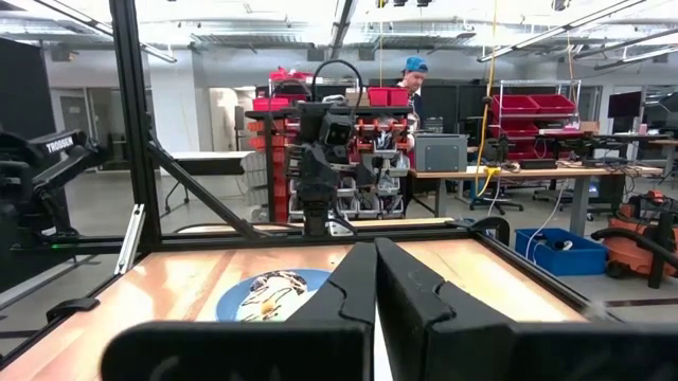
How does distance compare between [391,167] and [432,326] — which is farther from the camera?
[391,167]

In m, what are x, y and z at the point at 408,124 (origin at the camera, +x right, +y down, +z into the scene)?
(0.443, -0.442, 2.206)

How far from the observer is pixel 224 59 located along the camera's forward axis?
4.791 meters

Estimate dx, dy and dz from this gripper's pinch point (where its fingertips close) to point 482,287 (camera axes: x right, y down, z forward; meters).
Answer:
(0.221, 0.134, 0.443)

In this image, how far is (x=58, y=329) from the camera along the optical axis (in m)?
0.457

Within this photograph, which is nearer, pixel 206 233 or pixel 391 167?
pixel 206 233

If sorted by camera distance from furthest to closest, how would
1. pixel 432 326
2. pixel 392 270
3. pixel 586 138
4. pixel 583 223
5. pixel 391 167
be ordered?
pixel 586 138, pixel 583 223, pixel 391 167, pixel 392 270, pixel 432 326

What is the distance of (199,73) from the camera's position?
4791mm

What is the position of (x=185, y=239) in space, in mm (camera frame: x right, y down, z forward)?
(-346, 105, 770)

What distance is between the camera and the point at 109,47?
4.390 m

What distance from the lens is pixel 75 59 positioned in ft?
14.251

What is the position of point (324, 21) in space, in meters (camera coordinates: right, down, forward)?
(-0.190, -2.202, 4.386)

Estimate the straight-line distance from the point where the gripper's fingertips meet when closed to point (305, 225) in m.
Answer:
0.676

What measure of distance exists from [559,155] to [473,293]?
11.849ft

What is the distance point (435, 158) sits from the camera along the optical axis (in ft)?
7.352

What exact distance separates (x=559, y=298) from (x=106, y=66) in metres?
5.475

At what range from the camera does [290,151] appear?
1.898 ft

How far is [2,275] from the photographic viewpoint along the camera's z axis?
6.948 feet

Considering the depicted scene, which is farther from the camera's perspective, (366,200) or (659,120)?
(659,120)

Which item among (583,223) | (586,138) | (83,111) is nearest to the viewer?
(583,223)

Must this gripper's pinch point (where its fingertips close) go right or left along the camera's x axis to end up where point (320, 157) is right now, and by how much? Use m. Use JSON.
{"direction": "left", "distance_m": 0.042}

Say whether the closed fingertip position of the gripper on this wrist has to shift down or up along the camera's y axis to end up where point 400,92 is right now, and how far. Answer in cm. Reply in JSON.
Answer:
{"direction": "up", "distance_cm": 66.4}

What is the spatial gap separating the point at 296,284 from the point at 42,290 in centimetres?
277.9

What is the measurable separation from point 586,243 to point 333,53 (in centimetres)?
373.8

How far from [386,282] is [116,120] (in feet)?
17.988

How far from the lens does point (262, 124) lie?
2.771 meters

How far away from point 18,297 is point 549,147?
4.577 m
